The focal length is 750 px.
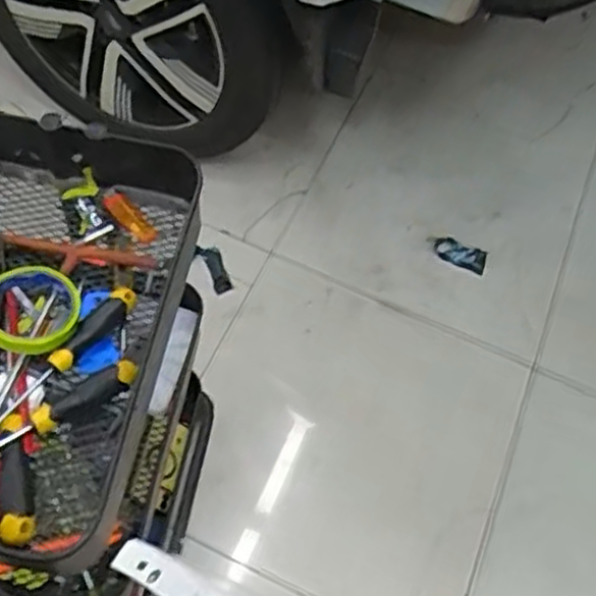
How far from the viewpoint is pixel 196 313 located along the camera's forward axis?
1.049m

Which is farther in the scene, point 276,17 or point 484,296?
point 484,296

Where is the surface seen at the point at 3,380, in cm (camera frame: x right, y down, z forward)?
(-28.4, 8.0, 71.9)

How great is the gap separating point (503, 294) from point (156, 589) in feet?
4.241

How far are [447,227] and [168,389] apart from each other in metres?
0.912

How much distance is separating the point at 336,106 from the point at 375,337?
53.3cm

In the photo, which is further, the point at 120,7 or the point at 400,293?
the point at 400,293

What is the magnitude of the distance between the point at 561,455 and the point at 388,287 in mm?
495

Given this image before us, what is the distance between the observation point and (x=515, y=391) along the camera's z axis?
60.42 inches

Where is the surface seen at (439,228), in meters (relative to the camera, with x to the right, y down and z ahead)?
(0.324, -0.159, 1.717)

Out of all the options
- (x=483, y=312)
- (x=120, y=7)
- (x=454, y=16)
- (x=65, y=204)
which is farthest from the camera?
(x=483, y=312)

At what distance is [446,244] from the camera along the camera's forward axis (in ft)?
5.600

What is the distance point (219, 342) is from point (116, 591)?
0.728 metres

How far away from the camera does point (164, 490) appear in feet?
3.965

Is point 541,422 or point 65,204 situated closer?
point 65,204

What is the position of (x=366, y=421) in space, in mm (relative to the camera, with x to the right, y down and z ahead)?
(137, 248, 1532)

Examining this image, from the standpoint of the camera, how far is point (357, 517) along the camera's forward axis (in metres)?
1.477

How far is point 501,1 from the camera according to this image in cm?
108.0

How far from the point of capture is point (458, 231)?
5.593ft

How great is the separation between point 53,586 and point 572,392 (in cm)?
109.7

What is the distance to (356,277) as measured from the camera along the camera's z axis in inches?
66.55

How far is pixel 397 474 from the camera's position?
59.11 inches

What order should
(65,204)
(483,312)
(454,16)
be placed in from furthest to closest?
1. (483,312)
2. (454,16)
3. (65,204)
